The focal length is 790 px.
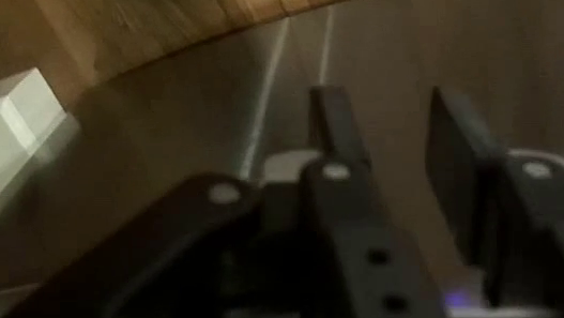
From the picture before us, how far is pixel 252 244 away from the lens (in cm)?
12.0

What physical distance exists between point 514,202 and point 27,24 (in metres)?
1.23

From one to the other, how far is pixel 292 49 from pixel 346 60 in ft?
0.35

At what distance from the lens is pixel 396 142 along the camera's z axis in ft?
2.53

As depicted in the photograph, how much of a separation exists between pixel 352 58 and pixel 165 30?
0.37m

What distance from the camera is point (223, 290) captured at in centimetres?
12.1

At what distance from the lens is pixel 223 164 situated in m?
0.87

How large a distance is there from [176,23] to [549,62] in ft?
1.94

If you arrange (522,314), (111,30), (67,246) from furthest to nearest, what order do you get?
(111,30) > (67,246) > (522,314)

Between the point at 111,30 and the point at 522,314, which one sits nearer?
the point at 522,314

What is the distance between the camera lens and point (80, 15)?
1.21 metres

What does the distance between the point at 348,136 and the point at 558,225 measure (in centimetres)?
4.7

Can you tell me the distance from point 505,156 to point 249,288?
0.05m

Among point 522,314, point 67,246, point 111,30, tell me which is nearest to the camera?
point 522,314

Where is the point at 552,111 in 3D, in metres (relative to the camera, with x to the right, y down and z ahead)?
(0.246, -0.044, 0.725)

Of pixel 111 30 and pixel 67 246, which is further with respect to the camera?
pixel 111 30

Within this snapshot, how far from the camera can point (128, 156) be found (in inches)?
39.14

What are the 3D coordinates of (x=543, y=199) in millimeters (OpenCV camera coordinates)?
(40, 6, 124)

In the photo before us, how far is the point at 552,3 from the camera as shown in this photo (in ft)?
2.88

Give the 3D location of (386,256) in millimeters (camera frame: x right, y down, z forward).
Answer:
(13, 12, 102)

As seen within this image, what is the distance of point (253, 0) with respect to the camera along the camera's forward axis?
1128 millimetres

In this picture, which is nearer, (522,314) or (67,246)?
(522,314)

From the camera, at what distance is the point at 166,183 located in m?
0.89
